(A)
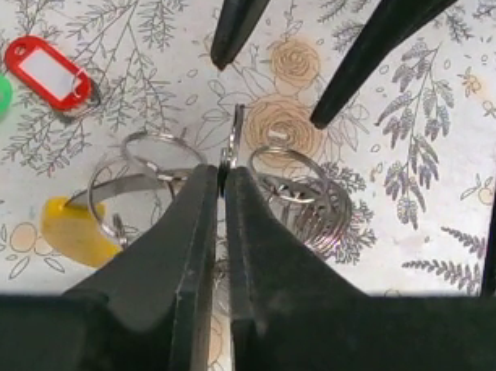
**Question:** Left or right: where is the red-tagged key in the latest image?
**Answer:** Left

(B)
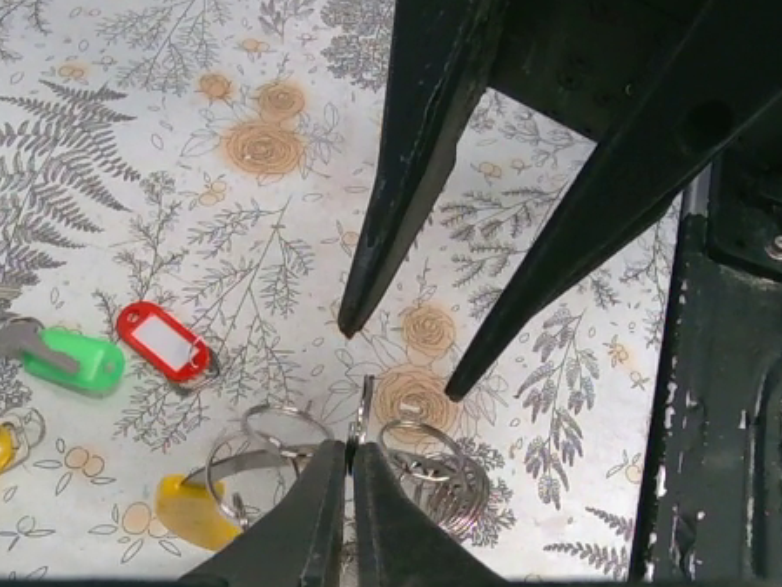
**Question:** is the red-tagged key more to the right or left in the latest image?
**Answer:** Left

